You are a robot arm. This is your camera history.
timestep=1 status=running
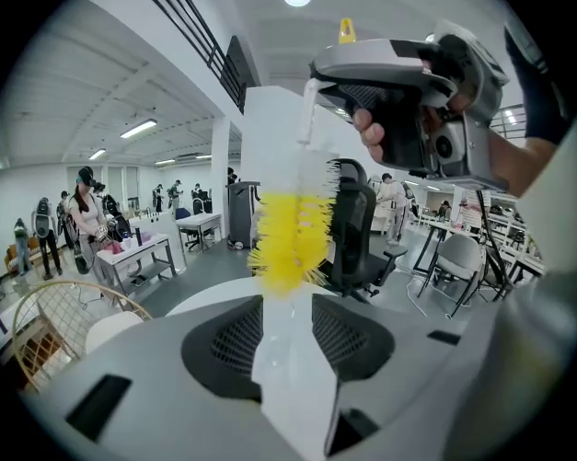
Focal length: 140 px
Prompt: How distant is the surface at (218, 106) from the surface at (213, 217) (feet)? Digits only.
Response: 6.3

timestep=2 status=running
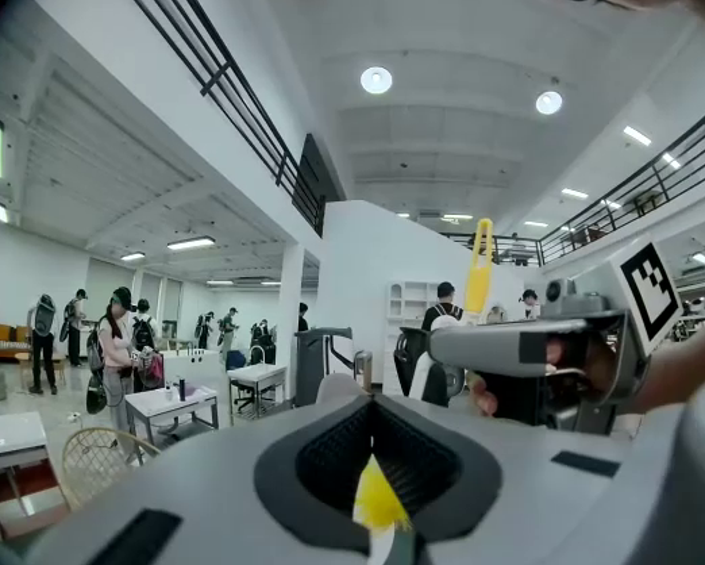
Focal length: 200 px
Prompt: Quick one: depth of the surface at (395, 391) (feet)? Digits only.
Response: 9.1

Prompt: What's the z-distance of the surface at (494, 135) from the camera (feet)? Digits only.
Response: 13.5

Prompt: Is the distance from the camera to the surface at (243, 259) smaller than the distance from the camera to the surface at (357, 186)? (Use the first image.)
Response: Nope.

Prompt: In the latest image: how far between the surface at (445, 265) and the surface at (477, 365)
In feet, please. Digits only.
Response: 12.5

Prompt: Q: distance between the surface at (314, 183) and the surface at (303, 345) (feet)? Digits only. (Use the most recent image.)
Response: 18.7

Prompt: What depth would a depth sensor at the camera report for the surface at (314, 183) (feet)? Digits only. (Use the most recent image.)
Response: 20.8

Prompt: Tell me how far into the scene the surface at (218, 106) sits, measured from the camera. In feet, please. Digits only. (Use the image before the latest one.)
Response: 5.5

